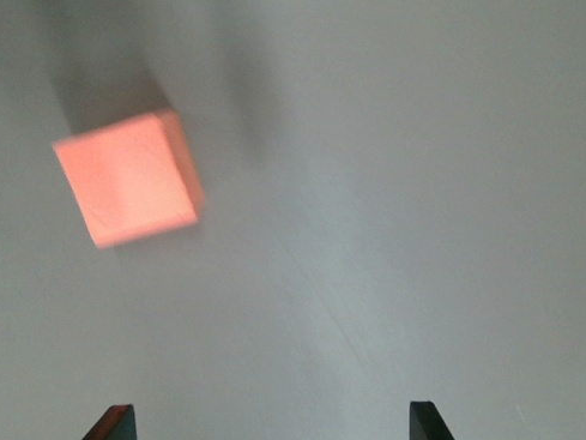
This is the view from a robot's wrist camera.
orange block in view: true
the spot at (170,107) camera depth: 31.2 centimetres
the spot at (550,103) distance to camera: 33.6 centimetres
